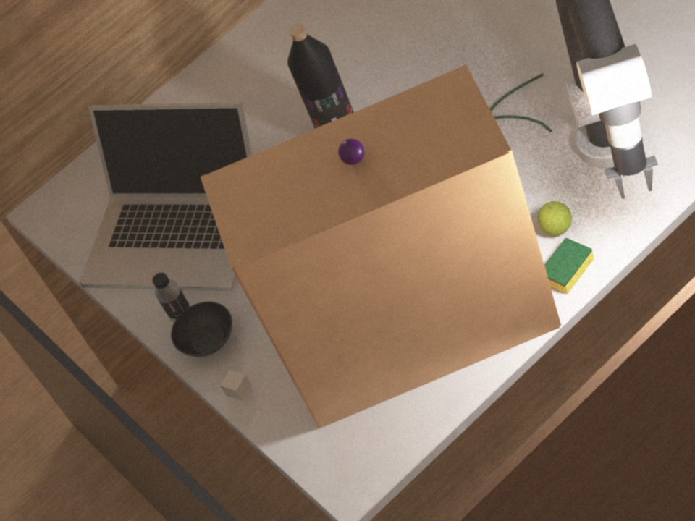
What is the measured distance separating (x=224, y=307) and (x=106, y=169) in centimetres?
47.0

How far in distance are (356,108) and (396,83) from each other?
0.328 feet

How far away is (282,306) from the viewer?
8.658ft

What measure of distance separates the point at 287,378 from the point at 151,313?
350 mm

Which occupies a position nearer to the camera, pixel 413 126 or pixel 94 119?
pixel 413 126

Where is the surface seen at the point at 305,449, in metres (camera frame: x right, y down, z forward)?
(-0.076, 0.340, 2.902)

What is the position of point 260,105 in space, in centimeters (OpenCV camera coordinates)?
(-18.7, -33.4, 345.4)

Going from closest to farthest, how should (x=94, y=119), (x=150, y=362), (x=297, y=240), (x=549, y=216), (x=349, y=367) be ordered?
(x=297, y=240) → (x=349, y=367) → (x=549, y=216) → (x=94, y=119) → (x=150, y=362)

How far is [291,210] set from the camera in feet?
8.460

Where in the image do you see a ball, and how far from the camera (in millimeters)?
(351, 151), 2570 millimeters

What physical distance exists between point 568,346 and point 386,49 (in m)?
0.827

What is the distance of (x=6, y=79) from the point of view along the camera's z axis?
10.746 feet

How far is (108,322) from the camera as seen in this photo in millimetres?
3838

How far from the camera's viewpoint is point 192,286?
318.5 centimetres

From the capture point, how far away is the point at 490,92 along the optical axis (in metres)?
3.299

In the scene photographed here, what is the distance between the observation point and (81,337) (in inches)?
162.69

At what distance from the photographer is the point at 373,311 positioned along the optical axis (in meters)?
2.719

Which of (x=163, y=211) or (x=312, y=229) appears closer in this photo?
(x=312, y=229)
